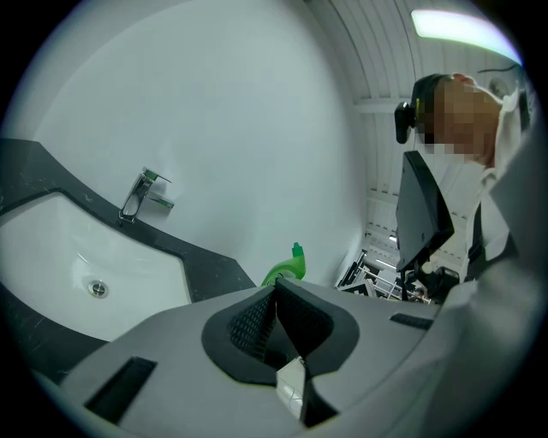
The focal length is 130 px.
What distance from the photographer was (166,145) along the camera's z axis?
317mm

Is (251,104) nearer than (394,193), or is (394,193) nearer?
(251,104)

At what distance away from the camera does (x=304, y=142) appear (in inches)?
28.63

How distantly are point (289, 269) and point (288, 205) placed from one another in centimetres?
52.8

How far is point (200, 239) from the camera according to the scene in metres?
0.503

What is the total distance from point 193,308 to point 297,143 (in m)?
0.822

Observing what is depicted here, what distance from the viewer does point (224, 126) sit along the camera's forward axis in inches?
16.56

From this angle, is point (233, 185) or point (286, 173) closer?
point (233, 185)

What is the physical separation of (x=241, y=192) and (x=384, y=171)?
93.90 inches

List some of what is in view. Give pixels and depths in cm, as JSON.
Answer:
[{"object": "bottle", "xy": [287, 266], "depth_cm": 33.6}]

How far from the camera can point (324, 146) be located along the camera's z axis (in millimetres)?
883

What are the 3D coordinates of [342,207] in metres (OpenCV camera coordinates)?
(0.807, -0.124, 1.460)

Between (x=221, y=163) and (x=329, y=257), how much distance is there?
1.783m

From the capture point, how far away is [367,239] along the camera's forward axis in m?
4.142

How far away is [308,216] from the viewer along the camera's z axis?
1.001 m

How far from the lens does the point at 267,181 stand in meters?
0.643

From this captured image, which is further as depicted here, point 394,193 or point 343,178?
point 394,193

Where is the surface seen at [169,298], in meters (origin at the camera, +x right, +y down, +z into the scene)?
(-0.219, 0.168, 0.195)
